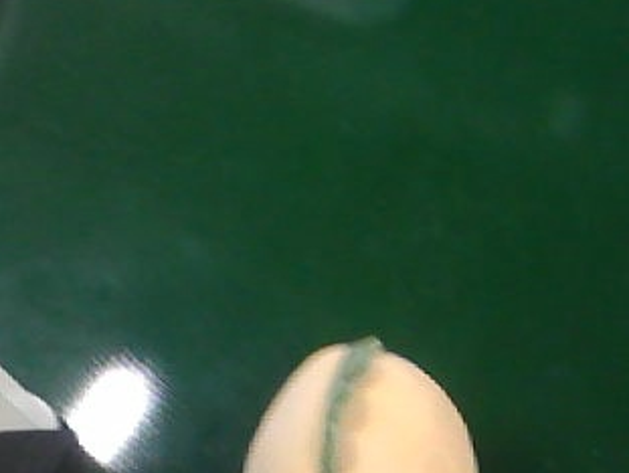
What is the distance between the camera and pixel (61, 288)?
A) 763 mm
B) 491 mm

B

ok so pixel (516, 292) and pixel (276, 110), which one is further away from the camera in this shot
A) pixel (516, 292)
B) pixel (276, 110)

B

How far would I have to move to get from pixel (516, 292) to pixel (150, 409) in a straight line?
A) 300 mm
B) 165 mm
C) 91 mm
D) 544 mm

B

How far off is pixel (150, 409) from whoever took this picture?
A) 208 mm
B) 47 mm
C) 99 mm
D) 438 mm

D

